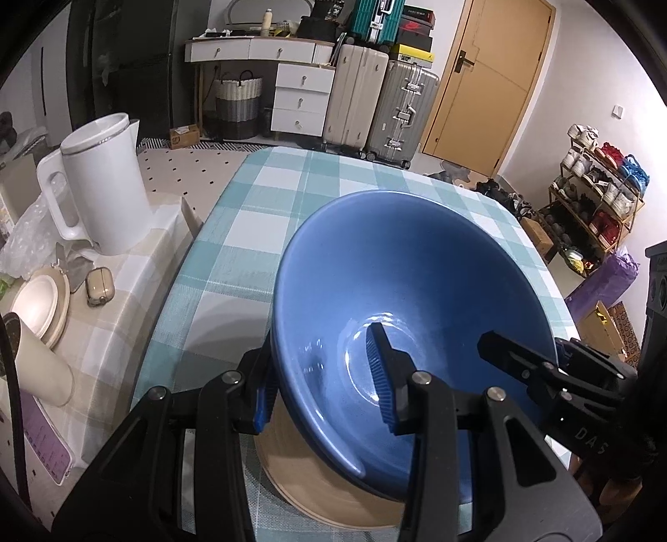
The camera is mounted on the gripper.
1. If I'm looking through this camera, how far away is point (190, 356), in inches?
9.9in
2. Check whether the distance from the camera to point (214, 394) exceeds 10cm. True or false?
False
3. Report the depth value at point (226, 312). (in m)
0.303m
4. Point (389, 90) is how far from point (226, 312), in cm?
187.2cm
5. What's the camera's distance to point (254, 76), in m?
1.630m
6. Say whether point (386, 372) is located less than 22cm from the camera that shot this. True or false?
True
